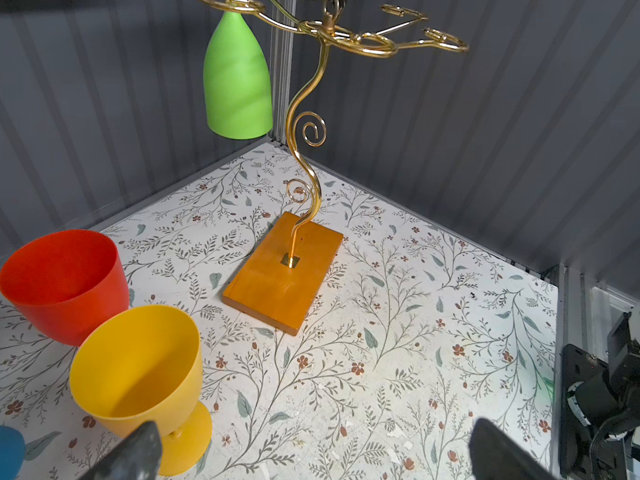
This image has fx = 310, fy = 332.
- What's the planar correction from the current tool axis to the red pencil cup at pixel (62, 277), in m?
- left 0.243 metres, down 0.063 metres
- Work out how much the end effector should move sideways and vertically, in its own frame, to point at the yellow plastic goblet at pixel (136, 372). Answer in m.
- left 0.155 metres, down 0.119 metres
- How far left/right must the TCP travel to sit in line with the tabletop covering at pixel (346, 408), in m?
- right 0.043 metres
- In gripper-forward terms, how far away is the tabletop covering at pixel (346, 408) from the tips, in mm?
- 207 millimetres
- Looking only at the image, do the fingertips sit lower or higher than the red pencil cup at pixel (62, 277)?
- lower
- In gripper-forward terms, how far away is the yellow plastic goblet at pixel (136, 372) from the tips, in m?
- 0.145 metres
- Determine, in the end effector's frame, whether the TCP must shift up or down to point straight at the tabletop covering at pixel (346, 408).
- down
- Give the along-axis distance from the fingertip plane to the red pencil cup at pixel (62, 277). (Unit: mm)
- 206 millimetres
